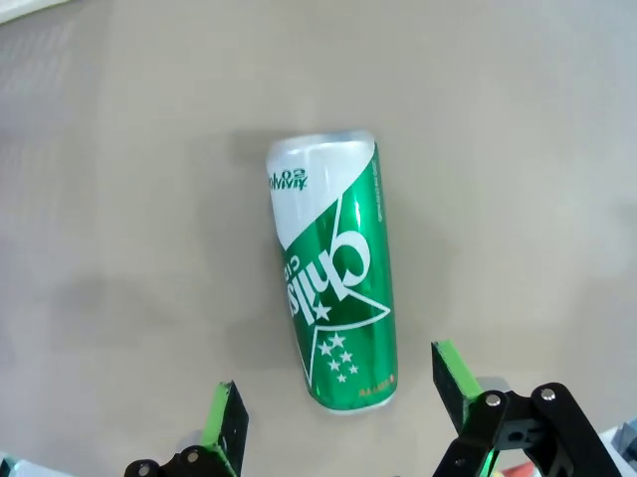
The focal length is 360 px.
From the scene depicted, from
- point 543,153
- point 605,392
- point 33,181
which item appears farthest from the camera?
point 605,392

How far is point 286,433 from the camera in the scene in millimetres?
250

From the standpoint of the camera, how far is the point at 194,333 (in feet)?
0.719

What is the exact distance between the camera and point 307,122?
19.3 cm

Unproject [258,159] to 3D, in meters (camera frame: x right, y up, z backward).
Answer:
(-0.038, 0.055, -0.196)

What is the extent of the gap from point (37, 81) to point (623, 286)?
498mm

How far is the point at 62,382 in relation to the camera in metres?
0.216

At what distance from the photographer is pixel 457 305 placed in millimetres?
238

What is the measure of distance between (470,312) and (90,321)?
267mm

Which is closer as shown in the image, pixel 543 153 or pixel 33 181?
pixel 33 181

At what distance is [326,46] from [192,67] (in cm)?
7.8

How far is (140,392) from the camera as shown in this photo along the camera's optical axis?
22.6cm

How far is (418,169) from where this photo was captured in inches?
8.21

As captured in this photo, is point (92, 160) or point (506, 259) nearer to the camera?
point (92, 160)

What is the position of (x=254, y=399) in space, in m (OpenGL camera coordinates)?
(-0.051, -0.101, -0.238)

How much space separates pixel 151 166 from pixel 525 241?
9.90 inches

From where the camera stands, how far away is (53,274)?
0.196 m
